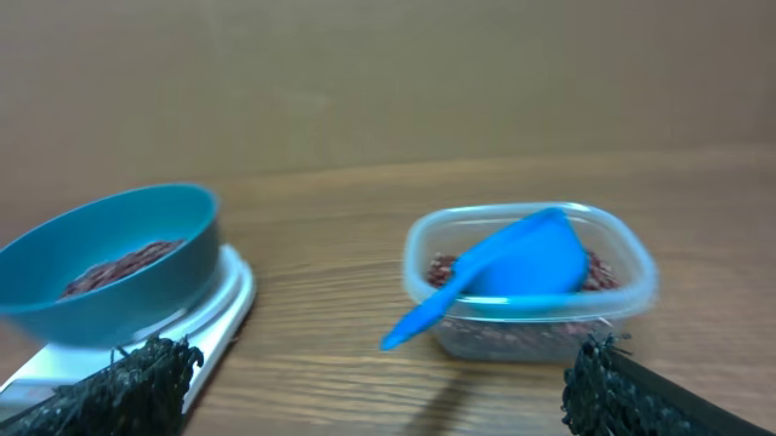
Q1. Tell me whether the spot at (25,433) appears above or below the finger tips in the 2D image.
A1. Below

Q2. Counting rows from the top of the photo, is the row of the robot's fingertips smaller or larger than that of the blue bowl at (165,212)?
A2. Larger

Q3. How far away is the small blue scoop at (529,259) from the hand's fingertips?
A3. 0.171m

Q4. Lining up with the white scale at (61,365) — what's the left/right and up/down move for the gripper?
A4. Left: 0.253m and down: 0.161m

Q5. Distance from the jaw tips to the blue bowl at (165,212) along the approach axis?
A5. 0.278m

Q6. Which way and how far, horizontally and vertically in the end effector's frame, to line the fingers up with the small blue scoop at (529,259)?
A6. Right: 0.088m and down: 0.053m

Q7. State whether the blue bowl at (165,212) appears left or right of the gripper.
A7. Left

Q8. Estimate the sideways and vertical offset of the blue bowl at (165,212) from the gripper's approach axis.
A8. Left: 0.217m and down: 0.085m

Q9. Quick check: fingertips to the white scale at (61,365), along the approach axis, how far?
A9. 0.154m

